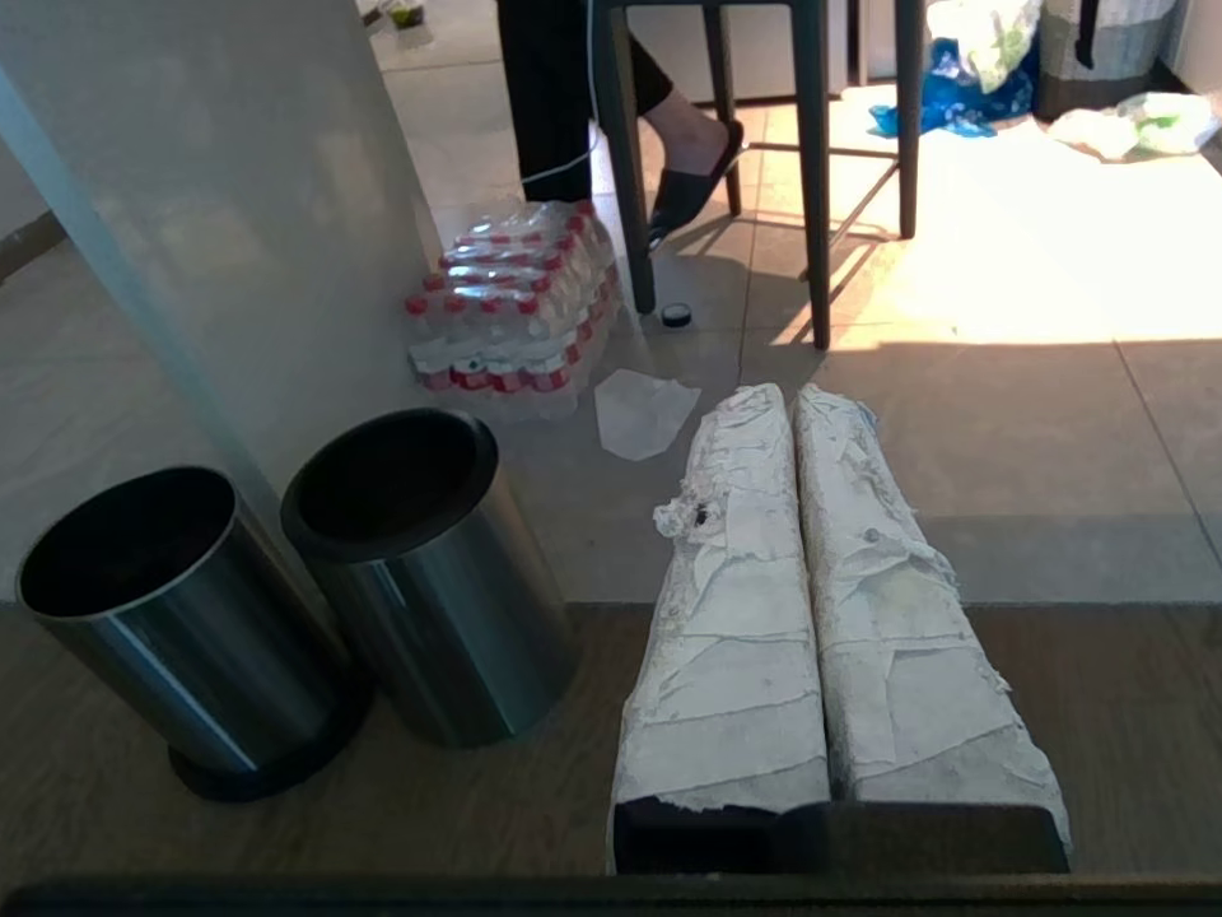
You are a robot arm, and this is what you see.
What length does the outer bin at (154, 625) have?
Answer:
close to 370 mm
How far into the scene is the outer bin at (154, 625), counting from the camera?
Answer:
Approximately 728 mm.
